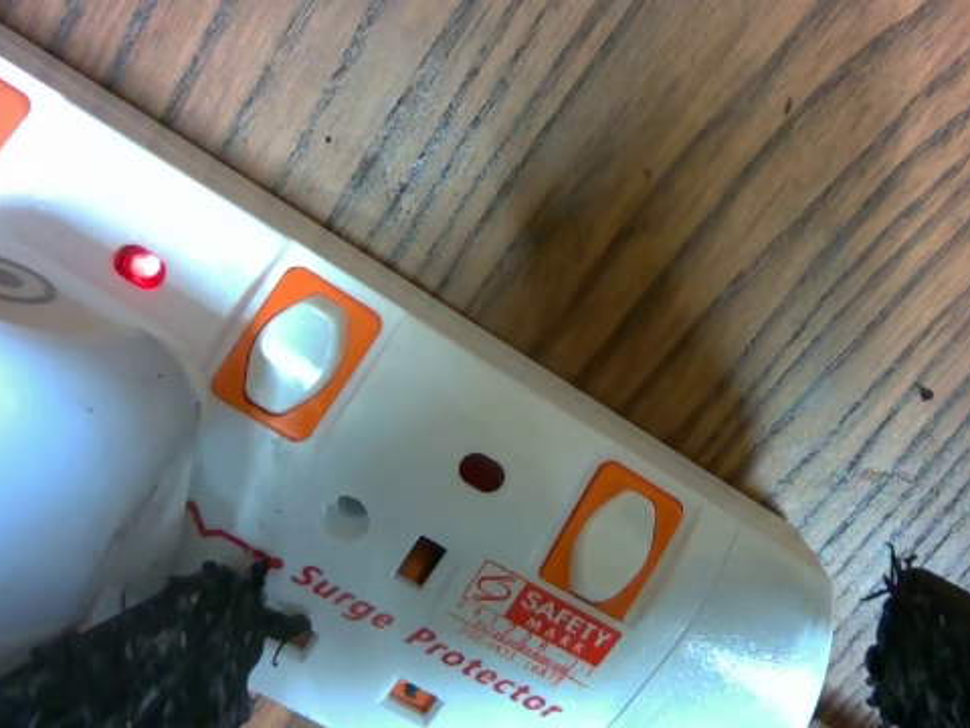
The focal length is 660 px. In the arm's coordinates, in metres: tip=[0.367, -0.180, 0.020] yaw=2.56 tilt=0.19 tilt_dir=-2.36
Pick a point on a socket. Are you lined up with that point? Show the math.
Socket: at (455, 504)
Where the gripper would land: (569, 575)
Offset right in the picture ≈ -0.017 m
Offset up in the picture ≈ 0.011 m
Picture right, in the arm's axes = (cos(yaw), sin(yaw)) = (cos(2.56), sin(2.56)) = (-0.836, 0.549)
Picture up, in the arm's axes = (-sin(yaw), cos(yaw)) = (-0.549, -0.836)
Move = offset right × picture right + offset up × picture up = -0.017 × (-0.836, 0.549) + 0.011 × (-0.549, -0.836) = (0.008, -0.019) m
Target = tip + move = (0.367, -0.180) + (0.008, -0.019) = (0.375, -0.199) m
Distance to move = √(0.008² + (-0.019)²) = 0.021 m
Lined up (within 0.02 m)? 0.021 ≥ 0.02, so no
